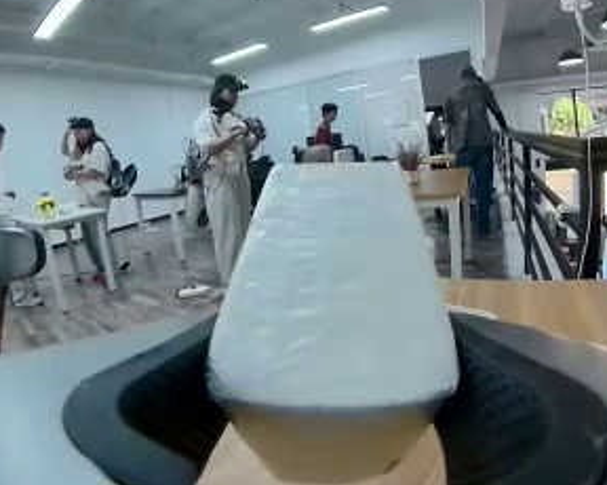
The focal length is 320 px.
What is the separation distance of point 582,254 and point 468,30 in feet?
16.072

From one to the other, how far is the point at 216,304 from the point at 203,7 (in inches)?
188.76

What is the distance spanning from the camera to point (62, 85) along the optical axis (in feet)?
13.300

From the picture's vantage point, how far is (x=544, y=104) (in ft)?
15.548

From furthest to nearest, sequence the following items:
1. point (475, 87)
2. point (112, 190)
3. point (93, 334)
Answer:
point (112, 190) → point (475, 87) → point (93, 334)

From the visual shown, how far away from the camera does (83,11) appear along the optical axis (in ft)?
12.138

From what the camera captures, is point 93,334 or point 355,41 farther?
point 355,41

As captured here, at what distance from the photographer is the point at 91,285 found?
3.020 m

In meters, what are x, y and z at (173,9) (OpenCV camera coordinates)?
(-2.293, -3.733, 4.252)

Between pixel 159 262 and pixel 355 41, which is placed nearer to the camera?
pixel 159 262

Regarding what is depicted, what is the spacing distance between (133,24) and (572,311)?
21.540 ft

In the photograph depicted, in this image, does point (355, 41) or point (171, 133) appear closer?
point (355, 41)

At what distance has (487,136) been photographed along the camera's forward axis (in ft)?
8.230

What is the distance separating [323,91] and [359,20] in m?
1.443

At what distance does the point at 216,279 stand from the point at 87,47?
13.889 feet

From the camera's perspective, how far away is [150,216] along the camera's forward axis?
219.77 inches

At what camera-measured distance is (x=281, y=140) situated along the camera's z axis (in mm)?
5578

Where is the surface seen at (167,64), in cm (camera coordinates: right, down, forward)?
(-255.6, -308.9, 499.4)

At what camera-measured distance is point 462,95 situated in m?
2.486

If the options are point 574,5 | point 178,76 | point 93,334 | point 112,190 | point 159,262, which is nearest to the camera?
point 574,5

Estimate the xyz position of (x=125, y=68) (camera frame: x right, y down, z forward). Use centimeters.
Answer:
(-301.7, -268.2, 441.0)

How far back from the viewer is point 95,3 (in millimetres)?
3552

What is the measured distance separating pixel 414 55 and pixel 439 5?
0.951m
